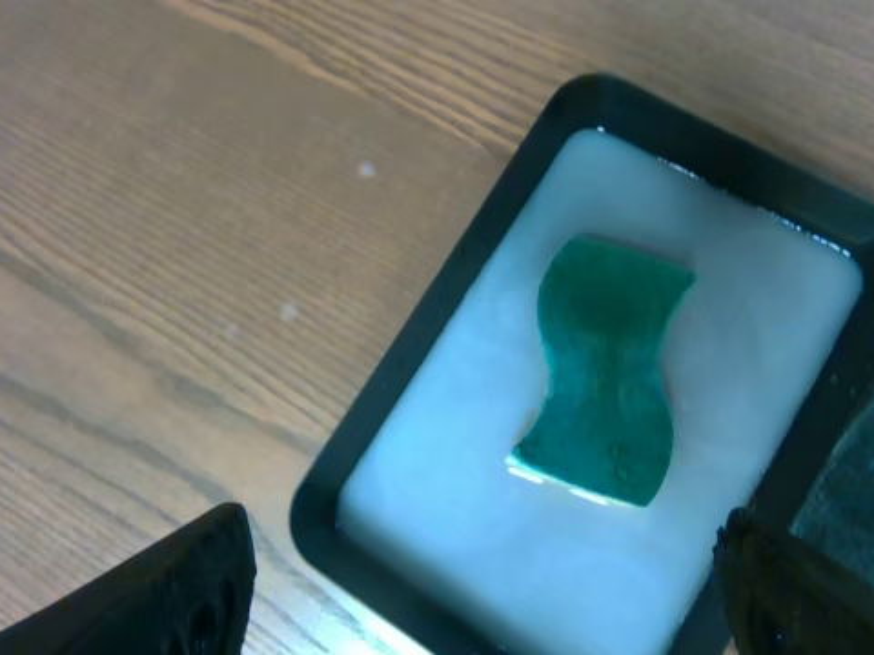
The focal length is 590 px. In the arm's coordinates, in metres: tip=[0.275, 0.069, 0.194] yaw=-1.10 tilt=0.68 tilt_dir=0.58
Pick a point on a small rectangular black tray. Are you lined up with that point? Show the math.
Small rectangular black tray: pixel (603, 102)
Spot straight below the gripper: (516, 485)
Gap right in the picture ≈ 0.044 m
Gap up in the picture ≈ 0.188 m
Picture right, in the arm's axes = (cos(yaw), sin(yaw)) = (cos(-1.10), sin(-1.10)) = (0.454, -0.891)
Picture up, in the arm's axes = (-sin(yaw), cos(yaw)) = (0.891, 0.454)
Move = gap right * picture right + gap up * picture up = 0.044 * (0.454, -0.891) + 0.188 * (0.891, 0.454) = (0.187, 0.046) m
Goal = tip + move = (0.275, 0.069) + (0.187, 0.046) = (0.462, 0.115) m
Length of the move = sqrt(0.187^2 + 0.046^2) = 0.193 m
Lined up (within 0.02 m)? 0.193 >= 0.02, so no
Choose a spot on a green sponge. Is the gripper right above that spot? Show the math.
Green sponge: pixel (596, 444)
Spot straight below the gripper: (516, 485)
Gap right in the picture ≈ 0.037 m
Gap up in the picture ≈ 0.019 m
Picture right, in the arm's axes = (cos(yaw), sin(yaw)) = (cos(-1.10), sin(-1.10)) = (0.454, -0.891)
Picture up, in the arm's axes = (-sin(yaw), cos(yaw)) = (0.891, 0.454)
Move = gap right * picture right + gap up * picture up = 0.037 * (0.454, -0.891) + 0.019 * (0.891, 0.454) = (0.034, -0.024) m
Goal = tip + move = (0.275, 0.069) + (0.034, -0.024) = (0.309, 0.045) m
Length of the move = sqrt(0.034^2 + (-0.024)^2) = 0.042 m
Lined up (within 0.02 m)? 0.042 >= 0.02, so no
